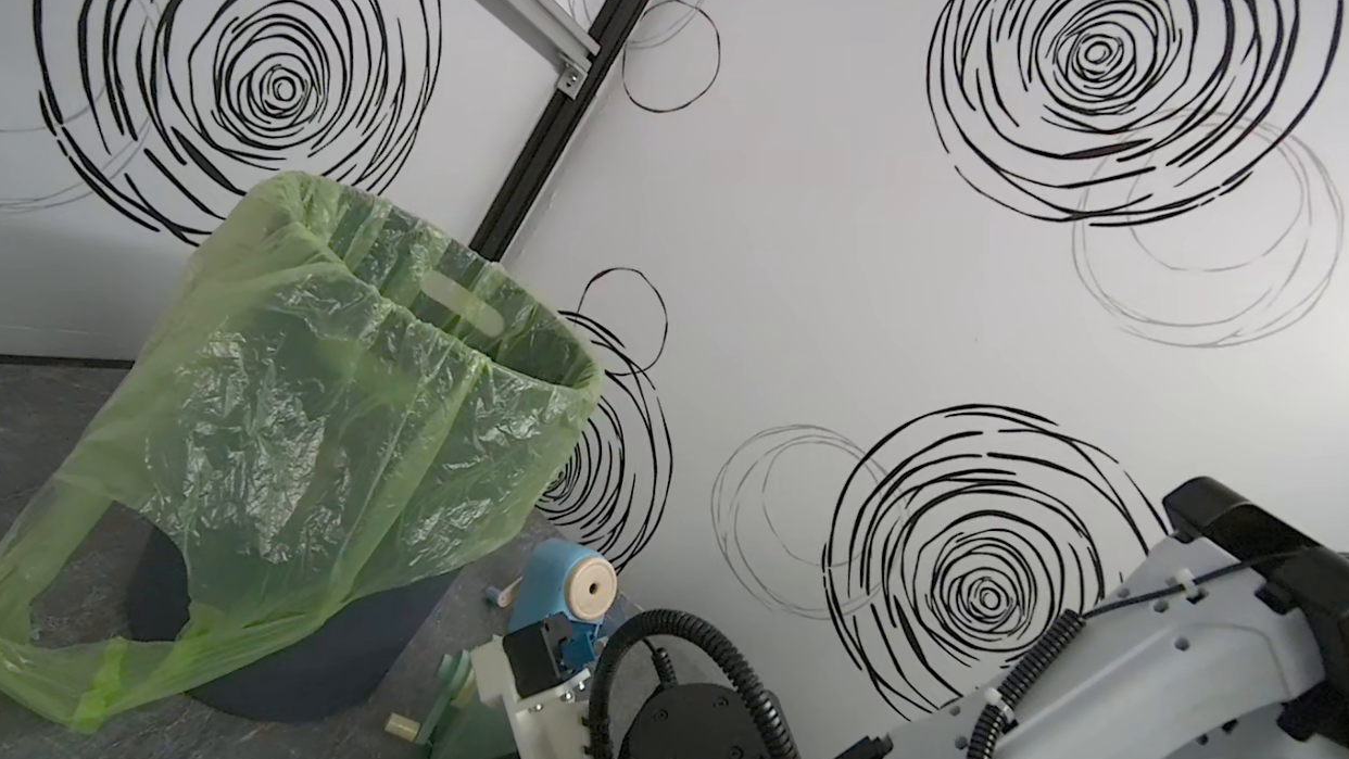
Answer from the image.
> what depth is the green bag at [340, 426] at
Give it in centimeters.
31.6 cm.
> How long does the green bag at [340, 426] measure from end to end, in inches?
11.8 in.
